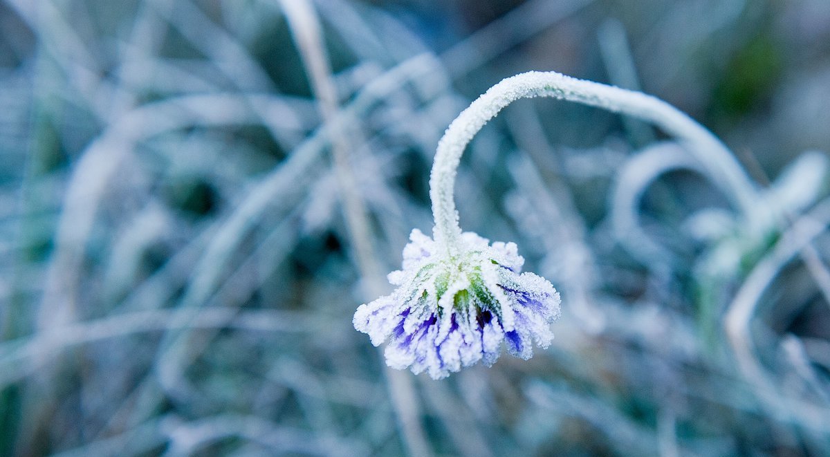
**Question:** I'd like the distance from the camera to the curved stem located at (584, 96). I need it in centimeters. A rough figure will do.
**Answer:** 13 centimeters

